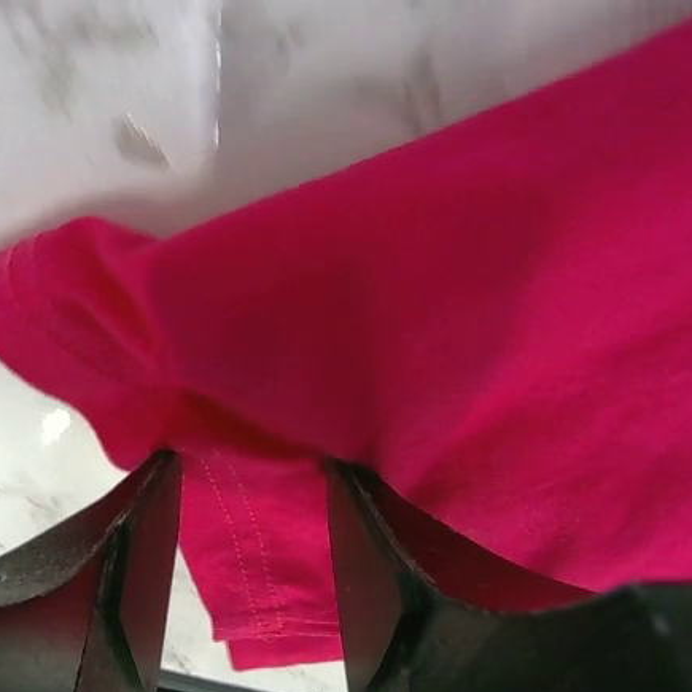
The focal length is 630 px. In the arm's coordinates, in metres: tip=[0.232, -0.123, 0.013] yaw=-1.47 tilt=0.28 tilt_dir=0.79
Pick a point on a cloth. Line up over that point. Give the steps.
Cloth: at (500, 314)
Going straight down, the gripper lands at: (250, 459)
Offset right in the image ≈ 0.046 m
Offset up in the image ≈ 0.049 m
Image right, in the arm's axes = (cos(yaw), sin(yaw)) = (cos(-1.47), sin(-1.47)) = (0.101, -0.995)
Image up, in the arm's axes = (-sin(yaw), cos(yaw)) = (0.995, 0.101)
Move = offset right · image right + offset up · image up = 0.046 · (0.101, -0.995) + 0.049 · (0.995, 0.101) = (0.053, -0.041) m
New position = tip + move = (0.232, -0.123) + (0.053, -0.041) = (0.285, -0.164) m
Length of the move = √(0.053² + (-0.041)²) = 0.067 m
Lined up before moving (within 0.02 m)? 0.067 ≥ 0.02, so no
